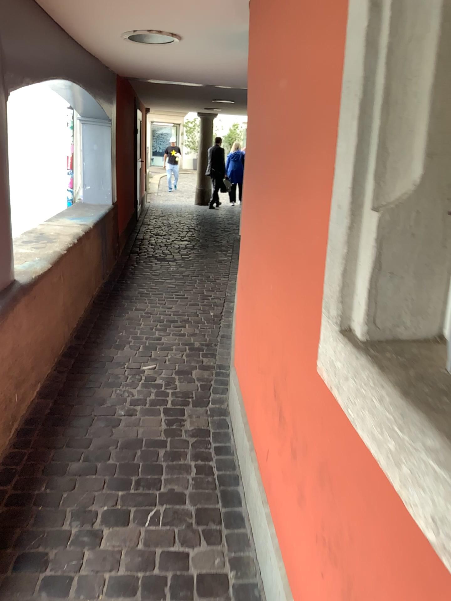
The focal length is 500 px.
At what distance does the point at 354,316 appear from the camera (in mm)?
982

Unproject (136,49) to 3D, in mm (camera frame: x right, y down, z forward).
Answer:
(-644, -1782, 3643)

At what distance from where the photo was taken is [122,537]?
5.53 ft

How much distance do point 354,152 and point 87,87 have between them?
3338 mm

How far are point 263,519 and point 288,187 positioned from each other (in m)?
1.02

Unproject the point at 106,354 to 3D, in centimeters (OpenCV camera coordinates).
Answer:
(-73, 37, 309)

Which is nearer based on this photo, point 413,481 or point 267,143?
point 413,481

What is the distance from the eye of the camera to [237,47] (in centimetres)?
355

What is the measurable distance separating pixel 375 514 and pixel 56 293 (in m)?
2.44

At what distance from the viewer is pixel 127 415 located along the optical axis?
242 cm

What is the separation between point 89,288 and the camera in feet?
13.0

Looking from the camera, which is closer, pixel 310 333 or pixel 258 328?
pixel 310 333

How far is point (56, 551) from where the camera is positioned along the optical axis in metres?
1.61

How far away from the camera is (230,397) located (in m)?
2.57

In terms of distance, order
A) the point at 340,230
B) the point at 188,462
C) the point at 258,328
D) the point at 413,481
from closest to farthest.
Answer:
the point at 413,481, the point at 340,230, the point at 258,328, the point at 188,462

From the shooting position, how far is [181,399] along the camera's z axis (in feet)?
8.58

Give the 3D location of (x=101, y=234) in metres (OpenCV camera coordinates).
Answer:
(-1.12, -0.53, 4.52)

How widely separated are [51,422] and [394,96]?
79.8 inches

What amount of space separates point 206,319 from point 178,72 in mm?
2435

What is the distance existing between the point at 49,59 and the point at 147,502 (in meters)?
2.41

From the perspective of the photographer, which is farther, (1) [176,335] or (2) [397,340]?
(1) [176,335]

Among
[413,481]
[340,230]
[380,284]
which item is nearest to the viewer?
[413,481]

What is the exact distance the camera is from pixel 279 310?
5.10 feet
